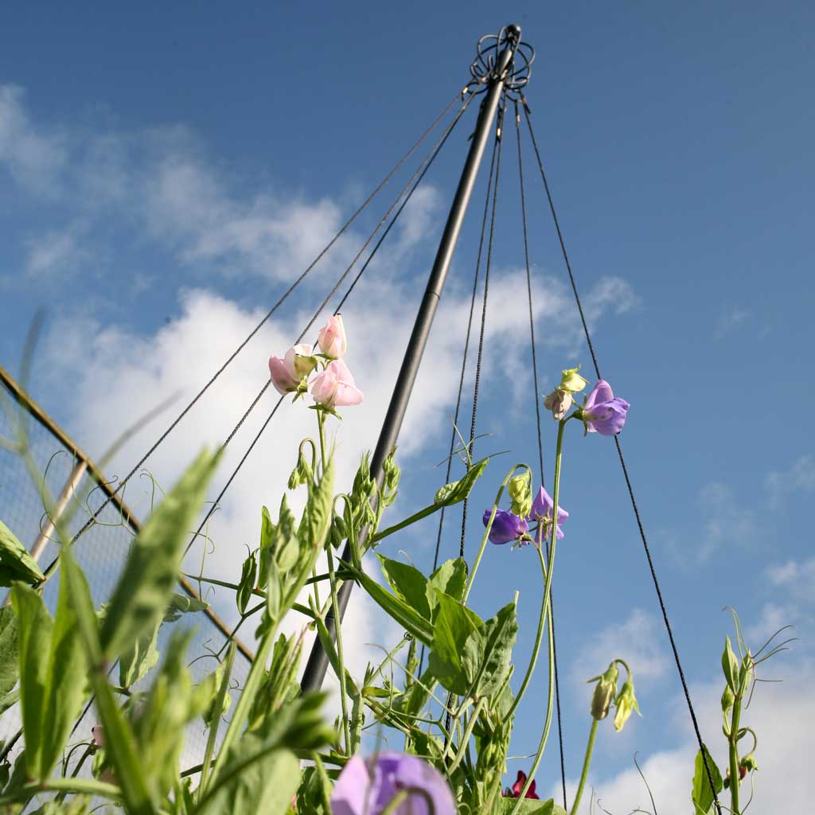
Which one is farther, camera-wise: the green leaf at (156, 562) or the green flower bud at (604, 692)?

green flower bud

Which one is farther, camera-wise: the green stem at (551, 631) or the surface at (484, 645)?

green stem at (551, 631)

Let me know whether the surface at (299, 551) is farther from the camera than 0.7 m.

No

